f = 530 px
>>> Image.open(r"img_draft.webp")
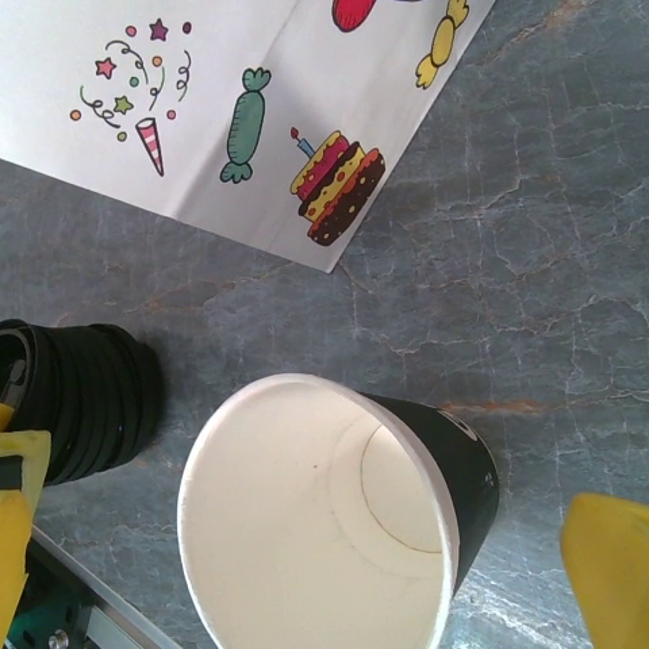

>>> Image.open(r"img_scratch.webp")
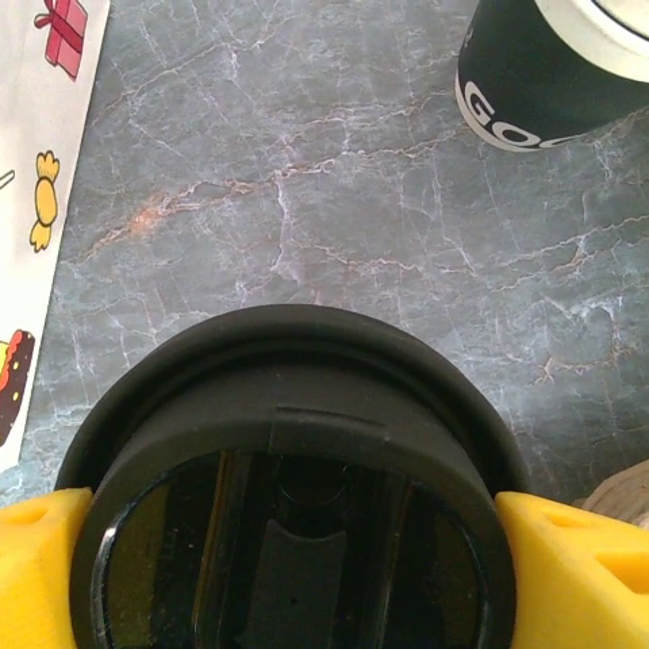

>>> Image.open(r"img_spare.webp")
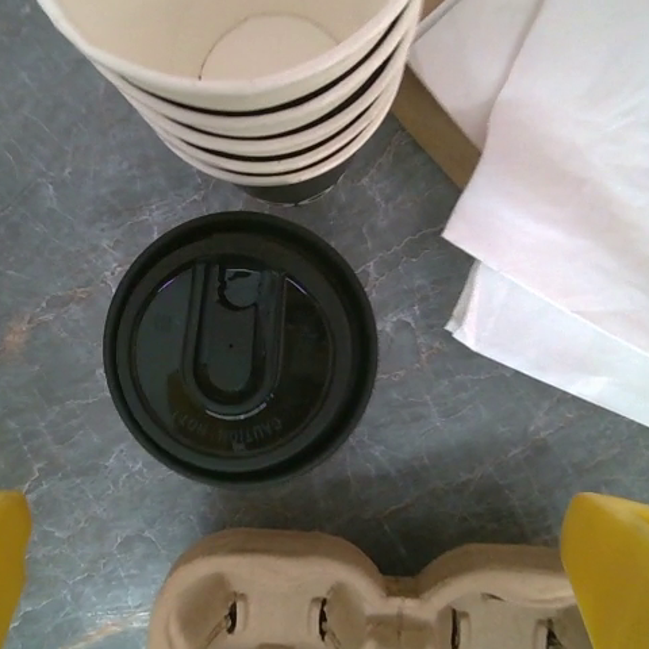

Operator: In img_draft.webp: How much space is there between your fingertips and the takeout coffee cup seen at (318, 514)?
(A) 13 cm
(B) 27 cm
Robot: (A)
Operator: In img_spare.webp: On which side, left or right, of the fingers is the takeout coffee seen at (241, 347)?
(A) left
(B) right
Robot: (A)
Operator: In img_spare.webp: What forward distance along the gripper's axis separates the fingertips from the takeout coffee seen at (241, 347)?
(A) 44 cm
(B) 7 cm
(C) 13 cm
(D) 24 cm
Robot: (B)
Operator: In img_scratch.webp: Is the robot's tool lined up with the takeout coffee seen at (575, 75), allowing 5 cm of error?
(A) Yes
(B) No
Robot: (B)
